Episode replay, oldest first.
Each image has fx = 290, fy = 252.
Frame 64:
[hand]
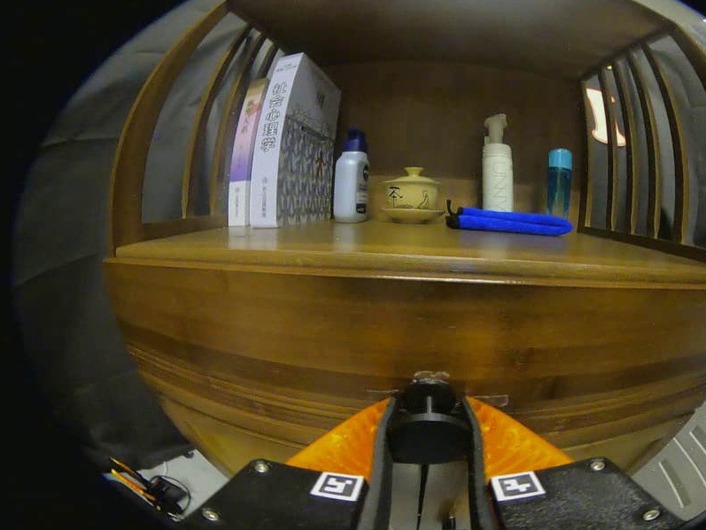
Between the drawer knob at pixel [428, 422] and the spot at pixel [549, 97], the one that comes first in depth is the drawer knob at pixel [428, 422].
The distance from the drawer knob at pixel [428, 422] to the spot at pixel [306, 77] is 387 millimetres.
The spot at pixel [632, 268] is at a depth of 102 millimetres.
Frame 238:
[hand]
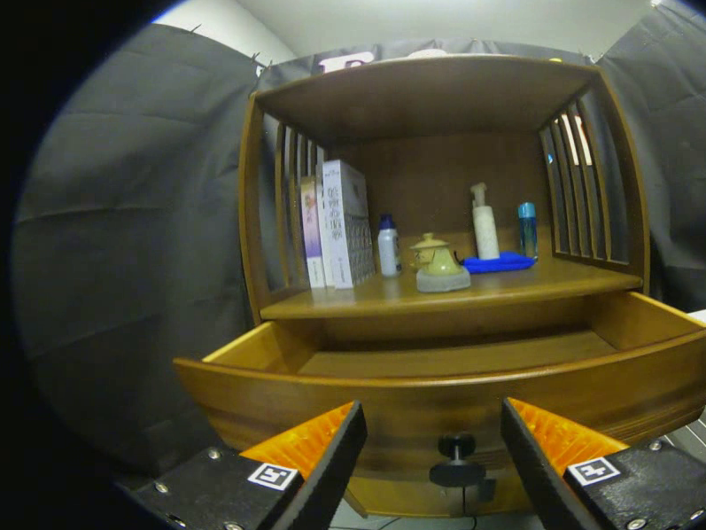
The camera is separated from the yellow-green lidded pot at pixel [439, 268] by 376 millimetres.
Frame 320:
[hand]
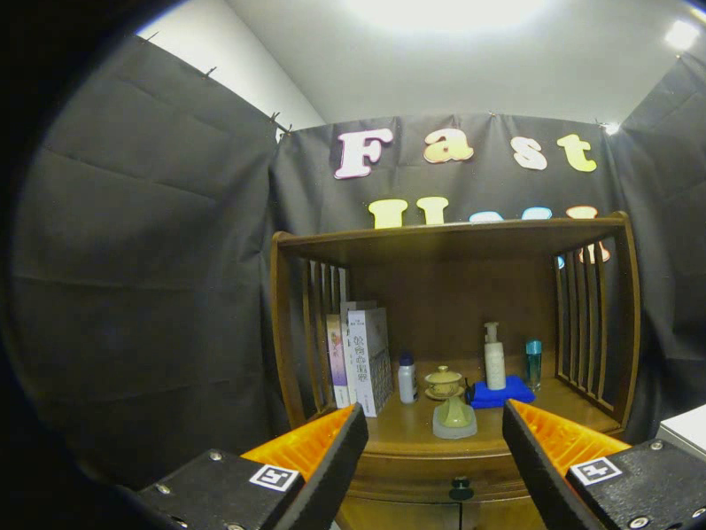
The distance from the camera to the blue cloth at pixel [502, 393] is 484 millimetres.
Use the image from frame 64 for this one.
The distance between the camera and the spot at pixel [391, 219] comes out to 367 millimetres.
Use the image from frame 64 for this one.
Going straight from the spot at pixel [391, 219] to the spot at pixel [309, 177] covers 124 millimetres.
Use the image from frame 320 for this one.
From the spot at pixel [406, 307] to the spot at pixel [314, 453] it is 625 millimetres.
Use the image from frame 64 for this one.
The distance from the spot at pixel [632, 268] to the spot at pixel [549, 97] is 468 millimetres.
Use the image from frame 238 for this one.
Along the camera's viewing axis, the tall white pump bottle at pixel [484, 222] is 523 millimetres out.
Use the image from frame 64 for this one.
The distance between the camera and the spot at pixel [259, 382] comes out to 161 millimetres.
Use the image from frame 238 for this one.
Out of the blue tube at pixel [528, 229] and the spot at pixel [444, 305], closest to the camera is the spot at pixel [444, 305].
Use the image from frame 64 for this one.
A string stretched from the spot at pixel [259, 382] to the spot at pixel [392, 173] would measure 398 millimetres.
